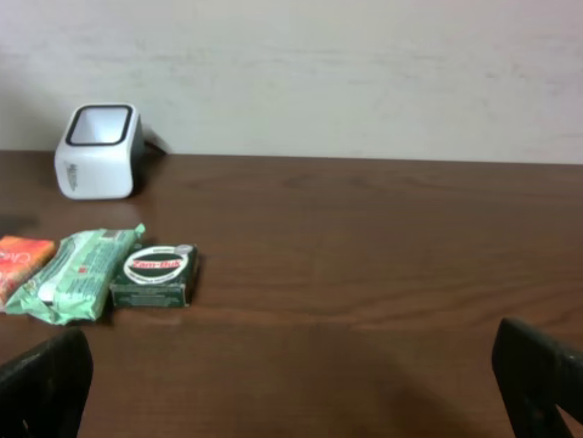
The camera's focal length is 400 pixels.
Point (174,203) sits 0.482 meters from the camera.
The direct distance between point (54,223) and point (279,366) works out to 0.318 meters.
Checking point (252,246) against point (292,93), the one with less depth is point (252,246).
